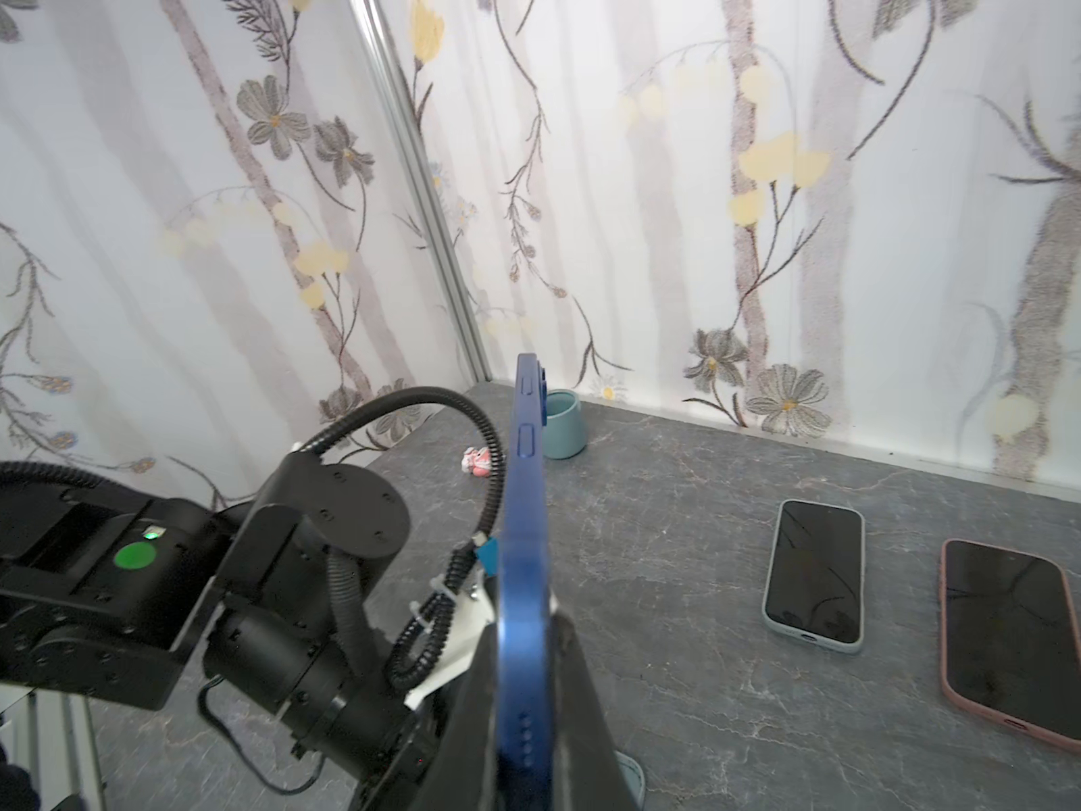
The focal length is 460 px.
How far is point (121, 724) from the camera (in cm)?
49.0
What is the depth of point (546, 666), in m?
0.070
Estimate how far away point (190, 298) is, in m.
0.629
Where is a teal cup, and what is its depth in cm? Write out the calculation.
Location: (565, 429)
Edge pixels: (564, 390), (564, 458)
Span in the image = 458 - 390 = 68 px
True span ≈ 9.5 cm
Distance = focal length × true span / span in the image = 460 × 9.5 / 68 = 64.3 cm
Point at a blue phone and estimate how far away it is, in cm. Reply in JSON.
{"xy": [525, 697], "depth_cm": 6.6}
